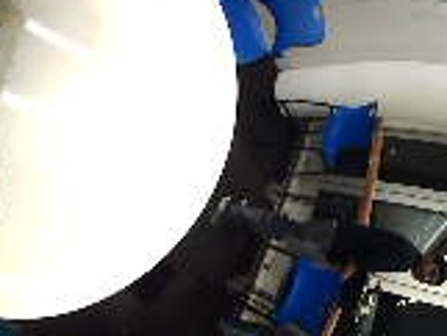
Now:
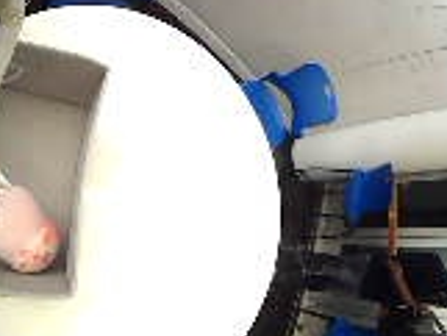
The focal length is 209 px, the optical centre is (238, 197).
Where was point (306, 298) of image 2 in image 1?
[275, 237]
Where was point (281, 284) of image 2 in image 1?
[249, 218]
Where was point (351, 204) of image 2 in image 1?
[329, 138]
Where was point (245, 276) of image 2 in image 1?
[180, 166]
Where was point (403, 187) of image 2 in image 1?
[389, 141]
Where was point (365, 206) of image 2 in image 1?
[343, 143]
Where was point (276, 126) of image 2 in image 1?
[253, 41]
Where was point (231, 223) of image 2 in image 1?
[166, 99]
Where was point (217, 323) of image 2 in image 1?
[139, 216]
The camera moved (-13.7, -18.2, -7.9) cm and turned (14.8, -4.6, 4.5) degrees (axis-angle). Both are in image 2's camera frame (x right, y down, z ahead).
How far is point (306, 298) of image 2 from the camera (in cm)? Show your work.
Same point in image 1: (275, 237)
Lens distortion: too large to triangulate
Depth: about 245.4 cm
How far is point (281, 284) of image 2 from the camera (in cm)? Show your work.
Same point in image 1: (249, 218)
Lens distortion: too large to triangulate
Depth: about 216.0 cm
